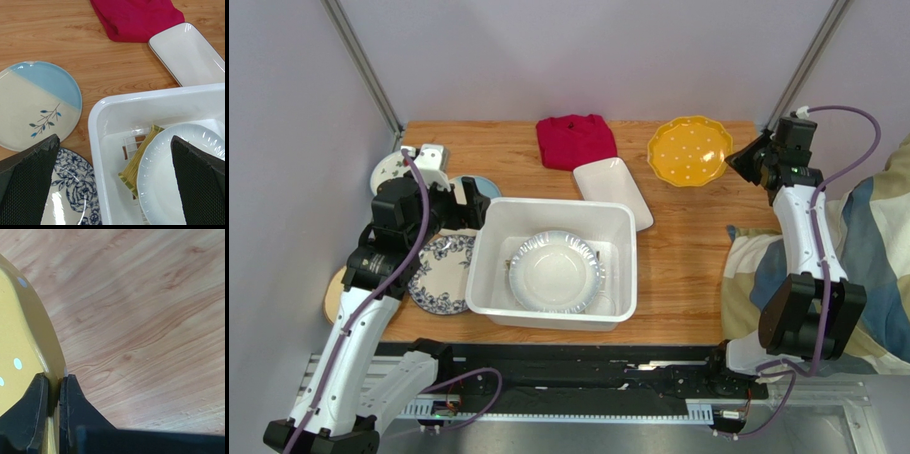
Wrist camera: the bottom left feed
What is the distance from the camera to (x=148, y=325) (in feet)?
1.175

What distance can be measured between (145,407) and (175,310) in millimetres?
120

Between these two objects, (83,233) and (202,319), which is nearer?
(202,319)

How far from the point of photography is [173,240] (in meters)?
0.343

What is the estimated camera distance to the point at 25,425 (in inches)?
3.07

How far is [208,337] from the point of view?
333 mm

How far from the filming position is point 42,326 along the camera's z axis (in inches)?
5.47

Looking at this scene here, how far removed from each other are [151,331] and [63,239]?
0.177 metres

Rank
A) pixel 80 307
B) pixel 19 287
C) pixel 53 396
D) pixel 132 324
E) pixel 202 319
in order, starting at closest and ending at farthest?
1. pixel 53 396
2. pixel 19 287
3. pixel 202 319
4. pixel 132 324
5. pixel 80 307

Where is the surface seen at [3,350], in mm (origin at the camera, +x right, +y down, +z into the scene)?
(-69, 6, 176)

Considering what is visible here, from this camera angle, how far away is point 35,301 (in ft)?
0.474

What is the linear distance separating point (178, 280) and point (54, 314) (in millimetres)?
172

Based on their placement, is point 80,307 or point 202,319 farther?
point 80,307

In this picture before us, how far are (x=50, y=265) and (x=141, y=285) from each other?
13.9cm

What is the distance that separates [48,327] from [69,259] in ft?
0.911

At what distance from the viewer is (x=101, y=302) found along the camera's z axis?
38.1 cm

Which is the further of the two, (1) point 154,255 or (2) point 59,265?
(2) point 59,265

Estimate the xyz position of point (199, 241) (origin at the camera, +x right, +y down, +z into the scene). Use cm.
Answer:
(9.0, -10.6, 33.3)

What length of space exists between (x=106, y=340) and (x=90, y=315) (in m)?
0.039

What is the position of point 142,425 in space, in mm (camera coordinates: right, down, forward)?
(35, 102, 366)

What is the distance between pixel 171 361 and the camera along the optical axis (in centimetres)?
35.0

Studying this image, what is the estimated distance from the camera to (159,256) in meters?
0.350

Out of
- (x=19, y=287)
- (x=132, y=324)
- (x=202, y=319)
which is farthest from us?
(x=132, y=324)
